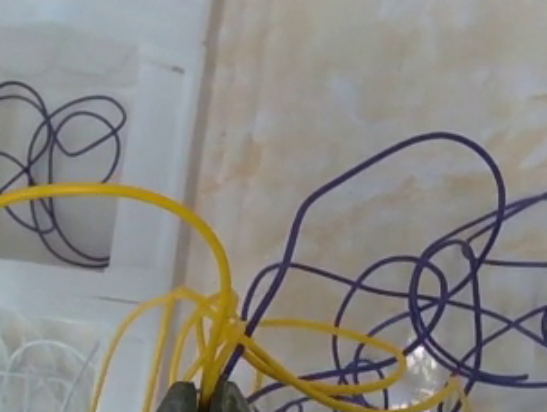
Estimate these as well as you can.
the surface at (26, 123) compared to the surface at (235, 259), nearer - the surface at (235, 259)
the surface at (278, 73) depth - 34.4 cm
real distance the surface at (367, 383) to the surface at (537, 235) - 9.1 cm
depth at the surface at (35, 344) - 35.6 cm
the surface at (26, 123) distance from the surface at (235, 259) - 15.1 cm
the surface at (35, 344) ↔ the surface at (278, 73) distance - 18.4 cm
